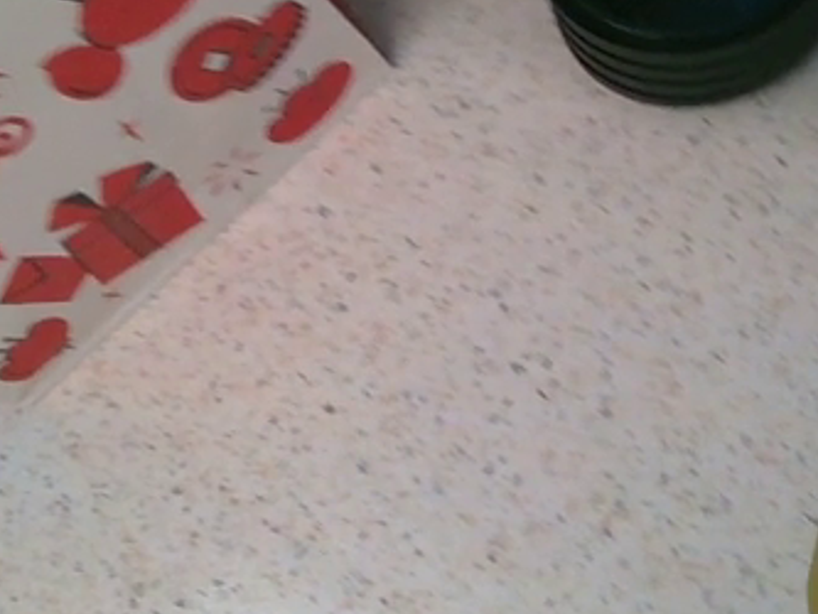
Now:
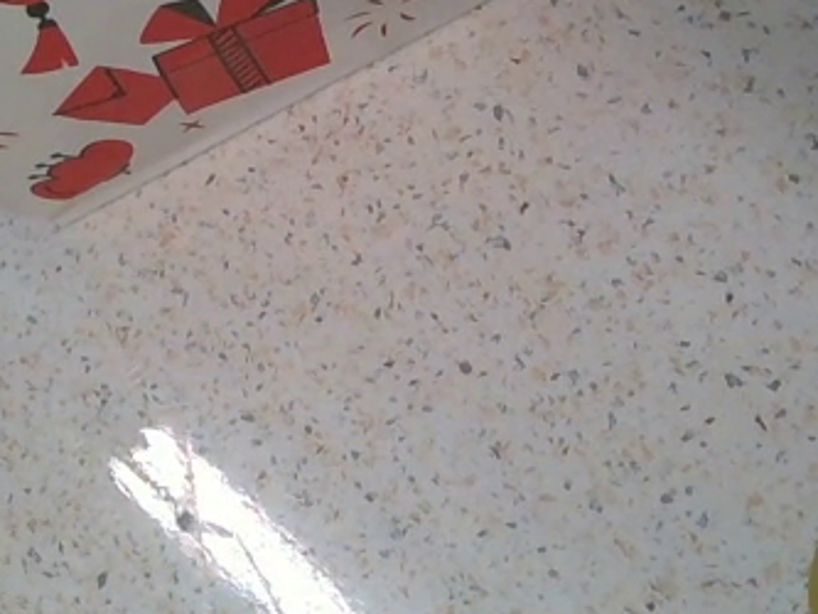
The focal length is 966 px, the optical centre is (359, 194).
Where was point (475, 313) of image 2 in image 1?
[329, 365]
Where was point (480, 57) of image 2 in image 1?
[303, 175]
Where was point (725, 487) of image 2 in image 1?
[527, 450]
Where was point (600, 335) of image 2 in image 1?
[420, 358]
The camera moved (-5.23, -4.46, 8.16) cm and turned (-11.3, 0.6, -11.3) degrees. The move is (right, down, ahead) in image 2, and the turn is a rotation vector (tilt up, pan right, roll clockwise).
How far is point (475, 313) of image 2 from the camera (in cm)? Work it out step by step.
Same point in image 1: (329, 365)
Lens distortion: small
Without the rotation = (329, 365) rotated by (11.3, -0.6, 11.3) degrees = (306, 164)
Parallax in x = 306 − 475 = -169 px
Pixels from centre = 306 − 359 = -53 px
Depth = (focal length × move right − pixels from centre × move ahead) ÷ parallax = (966 × (-5.23) − (-53) × 8.16) ÷ (-169) = (-5052.18 − (-432.48)) ÷ (-169) = -4619.7 ÷ (-169) = 27.3 cm
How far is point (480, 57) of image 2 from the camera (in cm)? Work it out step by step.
Same point in image 1: (303, 175)
Lens distortion: small
Without the rotation = (303, 175) rotated by (11.3, -0.6, 11.3) degrees = (315, -30)
Parallax in x = 315 − 480 = -165 px
Pixels from centre = 315 − 359 = -44 px
Depth = (focal length × move right − pixels from centre × move ahead) ÷ parallax = (966 × (-5.23) − (-44) × 8.16) ÷ (-165) = (-5052.18 − (-359.04)) ÷ (-165) = -4693.14 ÷ (-165) = 28.4 cm
